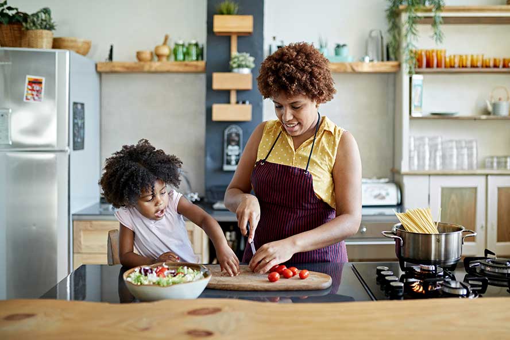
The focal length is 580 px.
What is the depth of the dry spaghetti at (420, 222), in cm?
195.9
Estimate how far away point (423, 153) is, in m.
4.46
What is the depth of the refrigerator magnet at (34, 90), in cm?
394.9
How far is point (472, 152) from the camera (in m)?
4.50
